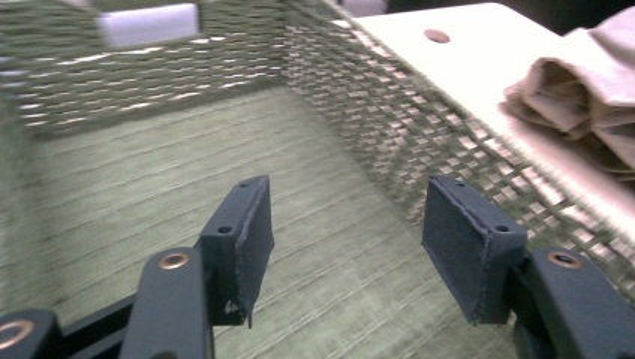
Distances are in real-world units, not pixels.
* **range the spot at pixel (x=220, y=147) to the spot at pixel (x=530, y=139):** 35.6 cm.
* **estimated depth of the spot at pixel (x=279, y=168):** 31.1 cm.
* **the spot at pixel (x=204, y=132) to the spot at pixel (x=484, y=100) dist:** 35.2 cm.
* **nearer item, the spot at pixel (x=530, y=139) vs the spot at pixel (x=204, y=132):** The spot at pixel (x=204, y=132).
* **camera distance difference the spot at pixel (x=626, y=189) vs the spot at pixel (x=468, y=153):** 12.6 cm.
